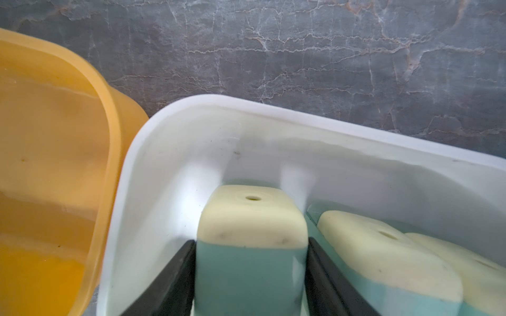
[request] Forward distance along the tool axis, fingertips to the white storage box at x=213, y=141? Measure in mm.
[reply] Around 83 millimeters to go.
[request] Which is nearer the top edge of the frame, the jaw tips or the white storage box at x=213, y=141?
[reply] The white storage box at x=213, y=141 is closer to the top edge than the jaw tips.
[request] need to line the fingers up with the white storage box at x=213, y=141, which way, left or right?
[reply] From what I can see, left.
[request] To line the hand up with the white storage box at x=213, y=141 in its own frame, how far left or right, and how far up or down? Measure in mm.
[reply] You'd move 33 millimeters left and 26 millimeters up.
